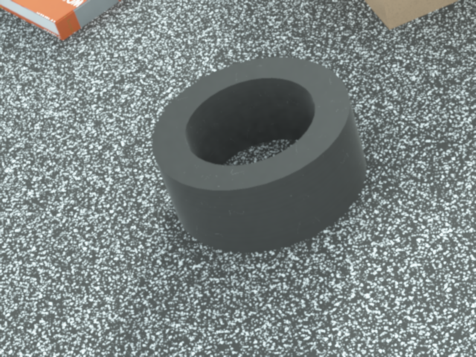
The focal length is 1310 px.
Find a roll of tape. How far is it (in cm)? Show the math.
Position in the image: (274, 185)
Opposite edges: (166, 187), (355, 123)
Apparent size = √((355 − 166)² + (187 − 123)²) = 200 px
Physical size ≈ 11.2 cm
Depth = focal length × physical size / apparent size = 1310 × 11.2 / 200 = 73.4 cm
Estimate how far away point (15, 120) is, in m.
0.885
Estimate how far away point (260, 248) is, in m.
0.725
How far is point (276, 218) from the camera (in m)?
0.711
